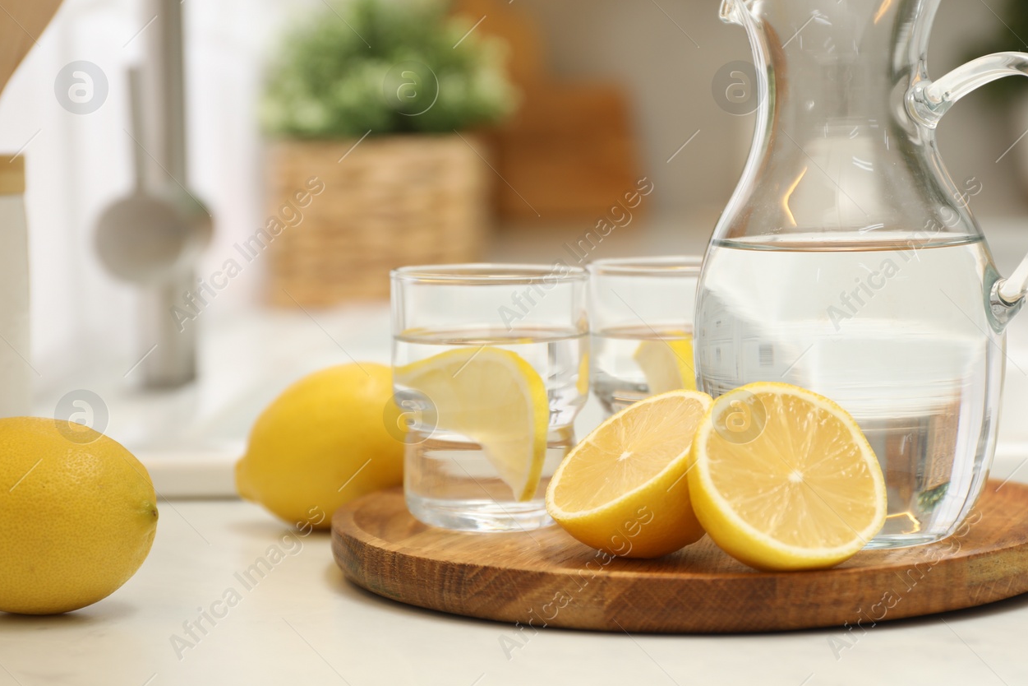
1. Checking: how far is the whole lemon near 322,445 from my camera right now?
81.8 centimeters
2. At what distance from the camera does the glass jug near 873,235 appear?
72.2 centimeters
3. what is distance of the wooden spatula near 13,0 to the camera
86.5 centimeters
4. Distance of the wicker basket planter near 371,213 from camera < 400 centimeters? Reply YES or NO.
YES
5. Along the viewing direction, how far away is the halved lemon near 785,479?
69.3 centimeters
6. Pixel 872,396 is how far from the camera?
70.8 centimeters
